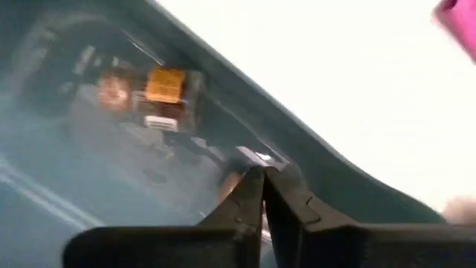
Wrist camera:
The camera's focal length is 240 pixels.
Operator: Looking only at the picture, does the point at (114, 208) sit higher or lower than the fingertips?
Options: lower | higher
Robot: lower
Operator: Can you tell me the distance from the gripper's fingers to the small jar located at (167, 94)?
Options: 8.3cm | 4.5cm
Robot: 8.3cm
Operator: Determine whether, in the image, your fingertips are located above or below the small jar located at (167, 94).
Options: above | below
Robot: below
